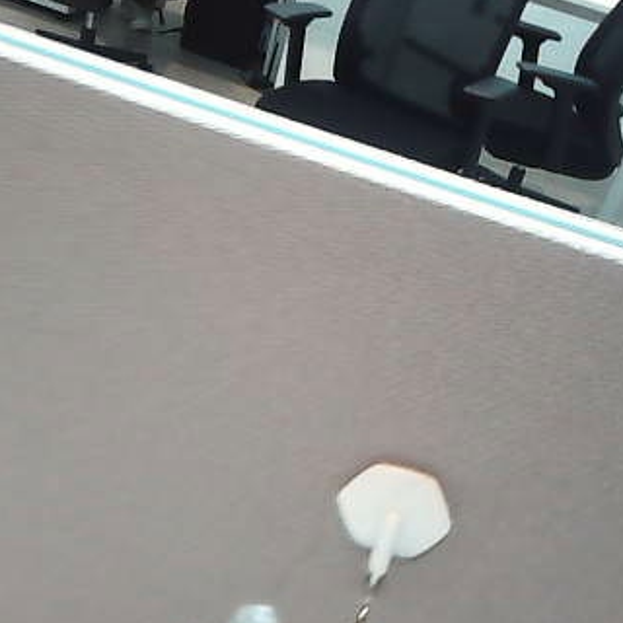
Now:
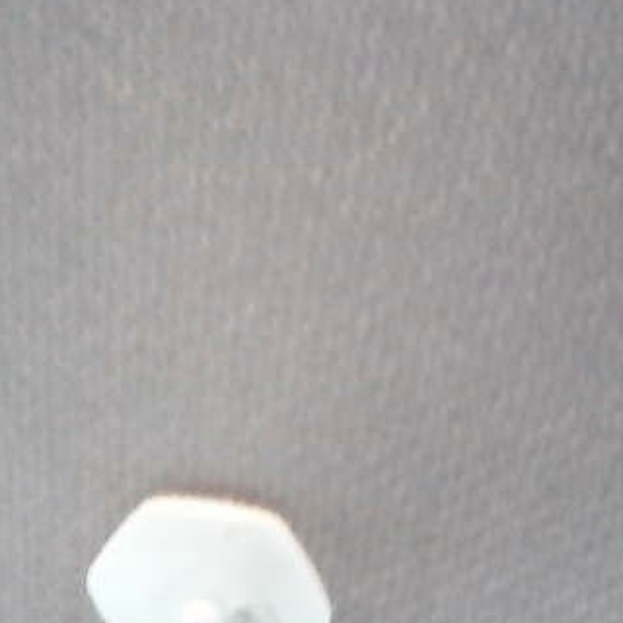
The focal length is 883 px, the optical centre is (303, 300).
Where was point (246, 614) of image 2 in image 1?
[411, 521]
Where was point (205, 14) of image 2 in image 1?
[446, 282]
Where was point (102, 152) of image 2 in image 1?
[389, 324]
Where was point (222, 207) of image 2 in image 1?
[437, 352]
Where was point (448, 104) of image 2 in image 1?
[541, 329]
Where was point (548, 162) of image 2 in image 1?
[579, 356]
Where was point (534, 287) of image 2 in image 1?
[566, 402]
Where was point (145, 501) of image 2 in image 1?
[373, 465]
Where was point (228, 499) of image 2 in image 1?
[411, 469]
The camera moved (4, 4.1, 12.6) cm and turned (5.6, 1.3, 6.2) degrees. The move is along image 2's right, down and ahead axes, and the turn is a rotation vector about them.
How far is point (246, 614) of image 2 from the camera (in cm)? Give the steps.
In image 1: (411, 521)
Lens distortion: small
Corrected for the turn = (411, 521) rotated by (-5.6, -1.3, -6.2) degrees = (422, 602)
Shift in x = 422 - 246 = 176 px
Pixels from centre = 422 - 303 = 119 px
Depth = (focal length · move right - pixels from centre · move ahead) / shift = (883 · 4 - 119 · 12.6) / 176 = (3532 - 1499.4) / 176 = 2032.6 / 176 = 11.5 cm
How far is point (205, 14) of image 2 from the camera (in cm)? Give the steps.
In image 1: (446, 282)
Lens distortion: small
Corrected for the turn = (446, 282) rotated by (-5.6, -1.3, -6.2) degrees = (428, 354)
Shift in y = 354 - 14 = 340 px
Pixels from centre = 354 - 300 = 54 px
Depth = (focal length · move down - pixels from centre · move ahead) / shift = (883 · 4.1 - 54 · 12.6) / 340 = (3620.3 - 680.4) / 340 = 2939.9 / 340 = 8.6 cm
